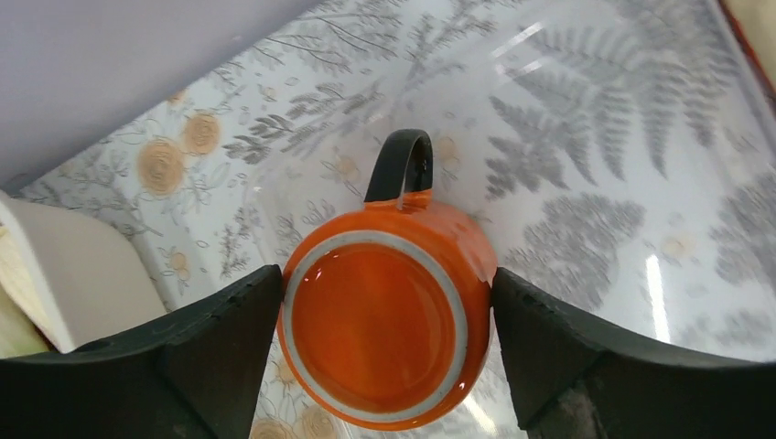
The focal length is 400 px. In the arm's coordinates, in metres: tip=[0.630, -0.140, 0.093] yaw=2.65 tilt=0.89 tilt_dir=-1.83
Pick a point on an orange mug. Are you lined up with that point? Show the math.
Orange mug: pixel (383, 324)
Where the gripper would land if lowered straight down: (384, 273)
Gap right in the picture ≈ 0.006 m
Gap up in the picture ≈ -0.013 m
Picture right, in the arm's axes = (cos(yaw), sin(yaw)) = (cos(2.65), sin(2.65)) = (-0.882, 0.472)
Picture up, in the arm's axes = (-sin(yaw), cos(yaw)) = (-0.472, -0.882)
Move = gap right · picture right + gap up · picture up = 0.006 · (-0.882, 0.472) + (-0.013) · (-0.472, -0.882) = (0.001, 0.014) m
New position = tip + move = (0.630, -0.140) + (0.001, 0.014) = (0.631, -0.126) m
Length of the move = √(0.001² + 0.014²) = 0.014 m
Lined up (within 0.02 m)? 0.014 < 0.02, so yes
